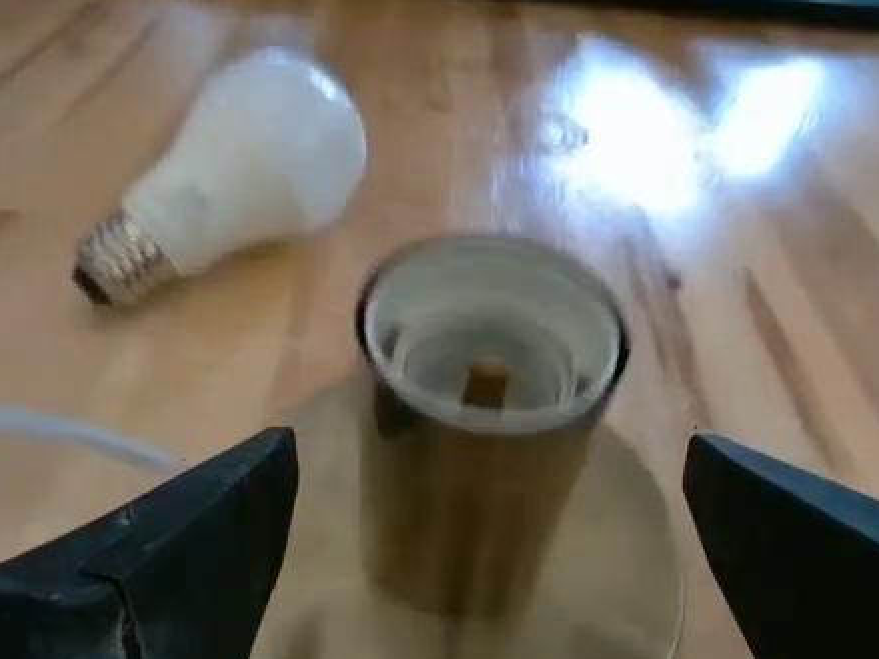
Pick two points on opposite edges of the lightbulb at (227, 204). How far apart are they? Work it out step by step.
Physical size: about 8.5 cm
Endpoints: (168, 279), (329, 77)
Size in pixels = sqrt((329 - 168)^2 + (279 - 77)^2) = 258 px
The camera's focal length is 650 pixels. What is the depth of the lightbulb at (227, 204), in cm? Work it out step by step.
Depth = focal length * physical size / size in pixels = 650 * 8.5 / 258 = 21.4 cm
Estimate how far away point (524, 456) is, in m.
0.093
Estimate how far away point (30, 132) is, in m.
0.285
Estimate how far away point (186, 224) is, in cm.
20.1
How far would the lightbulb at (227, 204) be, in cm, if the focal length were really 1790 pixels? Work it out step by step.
Depth = focal length * physical size / size in pixels = 1790 * 8.5 / 258 = 59.0 cm
